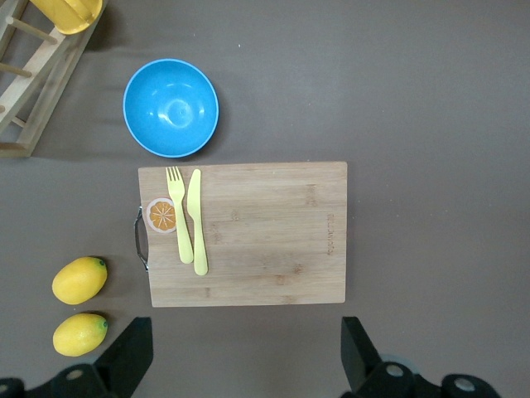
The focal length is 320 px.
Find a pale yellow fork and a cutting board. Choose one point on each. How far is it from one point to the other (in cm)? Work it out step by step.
Pale yellow fork: pixel (175, 182), depth ≈ 50.4 cm
Cutting board: pixel (275, 215), depth ≈ 51.7 cm
Offset across the image ≈ 16.5 cm
Depth offset = 51.7 - 50.4 = 1.3 cm
Distance = √(offset across the image² + depth offset²) = √(16.5² + 1.3²) = 16.6 cm
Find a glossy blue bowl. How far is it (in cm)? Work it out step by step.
Position in the image: (170, 99)
Opposite edges: (170, 59), (170, 157)
Apparent size = 157 - 59 = 98 px
Actual size ≈ 13.5 cm
Distance from the camera = focal length × actual size / apparent size = 320 × 13.5 / 98 = 44.1 cm
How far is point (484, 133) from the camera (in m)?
0.506
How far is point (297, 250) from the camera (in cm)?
52.7
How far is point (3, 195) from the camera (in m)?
0.527
